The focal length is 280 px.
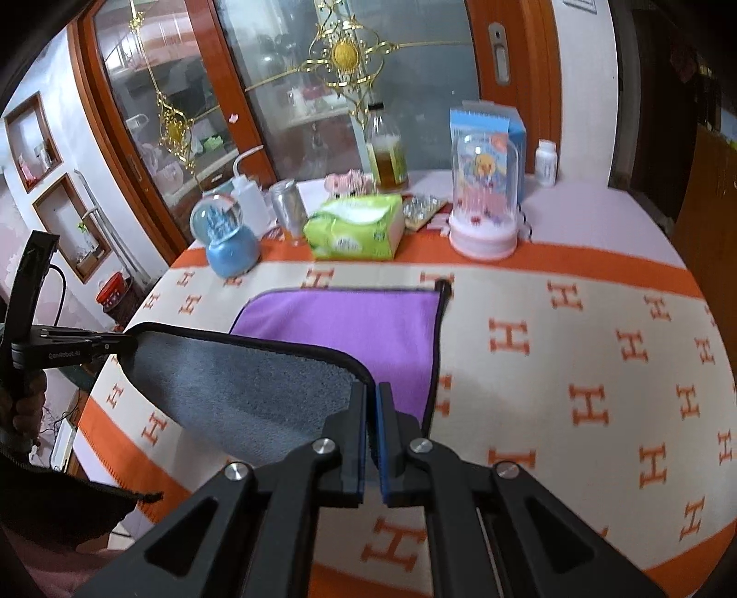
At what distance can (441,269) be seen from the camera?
1.239 ft

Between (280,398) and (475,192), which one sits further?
(475,192)

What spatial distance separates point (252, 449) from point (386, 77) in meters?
0.744

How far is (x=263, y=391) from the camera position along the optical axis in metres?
0.150

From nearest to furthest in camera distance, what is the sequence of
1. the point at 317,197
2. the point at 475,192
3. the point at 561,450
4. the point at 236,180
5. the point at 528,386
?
the point at 561,450 < the point at 528,386 < the point at 475,192 < the point at 236,180 < the point at 317,197

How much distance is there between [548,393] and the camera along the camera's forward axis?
0.234 meters

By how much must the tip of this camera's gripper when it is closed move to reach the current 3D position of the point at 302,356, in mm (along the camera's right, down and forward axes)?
(-37, -15, 18)

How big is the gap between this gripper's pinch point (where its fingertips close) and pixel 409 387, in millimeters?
152

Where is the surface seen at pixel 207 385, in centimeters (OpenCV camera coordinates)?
(-10.9, 4.7, 16.4)

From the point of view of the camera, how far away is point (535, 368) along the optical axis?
0.256 metres

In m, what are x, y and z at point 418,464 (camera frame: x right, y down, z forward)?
(0.014, 0.041, 0.070)

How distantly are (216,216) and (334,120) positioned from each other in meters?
0.438

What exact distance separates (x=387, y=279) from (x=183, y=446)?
1.167ft

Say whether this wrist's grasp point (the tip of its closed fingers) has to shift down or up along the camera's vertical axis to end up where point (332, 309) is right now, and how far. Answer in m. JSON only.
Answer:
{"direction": "up", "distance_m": 0.045}

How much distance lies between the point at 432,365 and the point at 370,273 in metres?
0.175

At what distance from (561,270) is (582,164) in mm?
421

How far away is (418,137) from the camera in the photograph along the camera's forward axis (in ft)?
1.987

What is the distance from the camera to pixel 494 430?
0.748ft

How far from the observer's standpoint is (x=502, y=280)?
341 mm

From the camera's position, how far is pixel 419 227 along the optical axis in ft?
1.479

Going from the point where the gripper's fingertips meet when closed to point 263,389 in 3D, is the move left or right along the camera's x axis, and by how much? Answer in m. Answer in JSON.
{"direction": "left", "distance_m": 0.062}

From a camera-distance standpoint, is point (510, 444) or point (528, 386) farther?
point (528, 386)

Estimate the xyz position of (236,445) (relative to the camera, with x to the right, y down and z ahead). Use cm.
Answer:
(-8.3, 8.1, 14.8)

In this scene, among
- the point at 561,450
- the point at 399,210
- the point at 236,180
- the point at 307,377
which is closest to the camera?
the point at 307,377

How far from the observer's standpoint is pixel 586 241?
36.0 cm

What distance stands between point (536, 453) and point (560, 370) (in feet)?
0.310

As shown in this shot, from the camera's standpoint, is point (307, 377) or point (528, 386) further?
point (528, 386)
